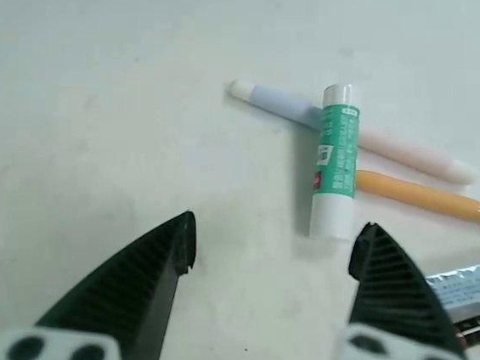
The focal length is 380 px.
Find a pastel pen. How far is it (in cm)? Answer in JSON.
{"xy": [276, 106], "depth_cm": 23.5}
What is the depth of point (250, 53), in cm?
26.4
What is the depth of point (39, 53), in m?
0.270
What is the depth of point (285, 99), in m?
0.236
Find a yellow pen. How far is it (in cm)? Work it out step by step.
Location: (420, 195)
Endpoints: (415, 206), (421, 185)
Apparent span = √((421 − 415)² + (206 − 185)²) = 22 px
Actual span ≈ 1.2 cm
Depth = focal length × actual span ÷ apparent span = 380 × 1.2 ÷ 22 = 20.7 cm
